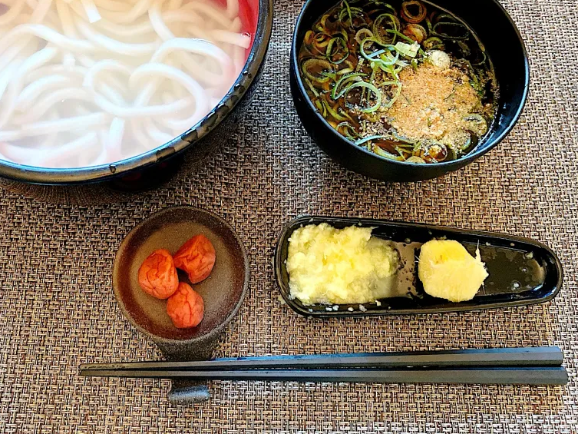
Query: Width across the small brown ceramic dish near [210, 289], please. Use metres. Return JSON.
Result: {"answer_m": 0.063}
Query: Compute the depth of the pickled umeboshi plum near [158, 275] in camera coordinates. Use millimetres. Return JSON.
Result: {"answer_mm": 389}
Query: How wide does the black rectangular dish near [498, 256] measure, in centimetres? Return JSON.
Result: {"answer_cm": 3.9}
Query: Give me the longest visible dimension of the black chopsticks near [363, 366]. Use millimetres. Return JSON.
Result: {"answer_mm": 218}
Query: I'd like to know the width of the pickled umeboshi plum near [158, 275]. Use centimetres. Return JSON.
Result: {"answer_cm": 1.8}
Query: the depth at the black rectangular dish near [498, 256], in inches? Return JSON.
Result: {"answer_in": 15.8}
